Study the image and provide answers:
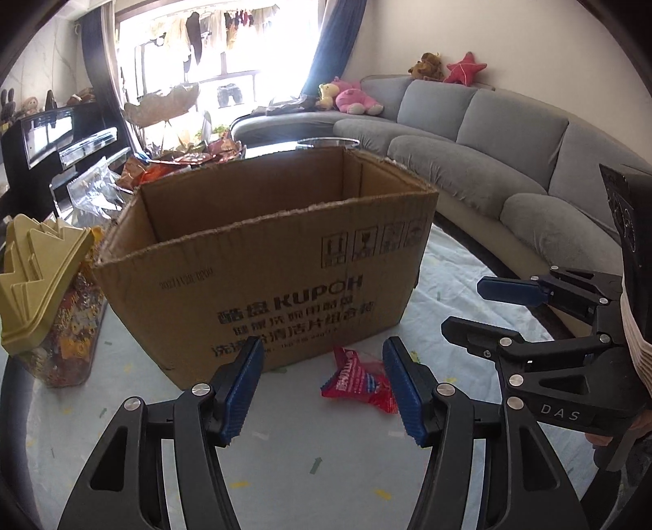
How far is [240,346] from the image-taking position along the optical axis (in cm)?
17.3

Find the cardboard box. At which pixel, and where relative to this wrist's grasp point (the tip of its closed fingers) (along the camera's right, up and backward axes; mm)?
(261,261), offset (-33, 43, -3)

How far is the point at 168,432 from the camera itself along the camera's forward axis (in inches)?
2.36

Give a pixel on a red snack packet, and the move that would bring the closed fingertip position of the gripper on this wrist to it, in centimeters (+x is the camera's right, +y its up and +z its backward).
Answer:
(361, 381), offset (3.0, -4.4, -4.6)

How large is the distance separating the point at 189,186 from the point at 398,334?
0.260 meters

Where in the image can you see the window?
(212, 61)

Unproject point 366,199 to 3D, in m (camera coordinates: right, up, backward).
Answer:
(0.025, 0.044, -0.136)

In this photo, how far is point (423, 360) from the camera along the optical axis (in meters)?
0.221

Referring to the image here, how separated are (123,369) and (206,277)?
0.200 metres

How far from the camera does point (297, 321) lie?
0.178 metres

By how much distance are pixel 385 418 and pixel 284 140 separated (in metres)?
1.863

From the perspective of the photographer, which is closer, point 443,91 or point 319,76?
point 443,91

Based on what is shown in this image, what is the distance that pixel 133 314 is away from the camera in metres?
0.118

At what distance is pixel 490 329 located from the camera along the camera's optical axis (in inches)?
4.32

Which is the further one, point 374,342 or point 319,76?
point 319,76

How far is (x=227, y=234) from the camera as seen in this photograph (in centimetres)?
11.6

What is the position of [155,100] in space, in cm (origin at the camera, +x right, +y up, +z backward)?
(-31.5, 33.2, -30.3)

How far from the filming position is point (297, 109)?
174.2 centimetres

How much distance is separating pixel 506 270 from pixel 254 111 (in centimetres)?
213.7

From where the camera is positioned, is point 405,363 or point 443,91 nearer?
point 405,363
